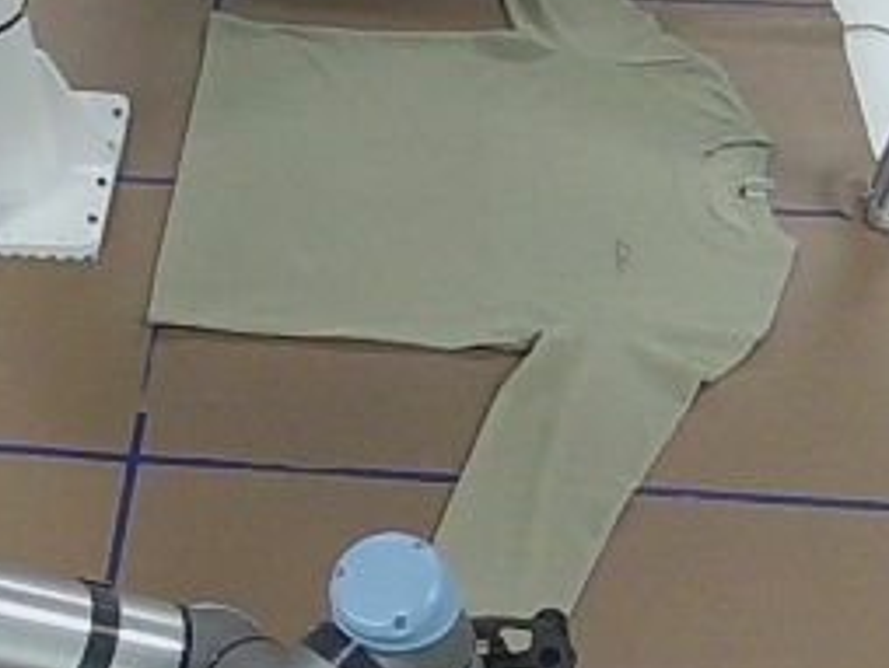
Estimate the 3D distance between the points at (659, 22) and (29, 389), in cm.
96.0
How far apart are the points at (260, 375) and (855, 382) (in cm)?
60.4
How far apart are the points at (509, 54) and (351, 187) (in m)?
0.311
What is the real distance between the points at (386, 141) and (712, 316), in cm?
43.4
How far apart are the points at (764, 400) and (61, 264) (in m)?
0.752
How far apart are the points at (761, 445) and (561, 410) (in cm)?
19.6
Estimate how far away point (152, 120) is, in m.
1.549
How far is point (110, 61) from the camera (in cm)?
161.5
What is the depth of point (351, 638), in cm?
79.8
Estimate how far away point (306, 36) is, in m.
1.634
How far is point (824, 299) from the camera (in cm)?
138.5
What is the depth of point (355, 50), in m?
1.627
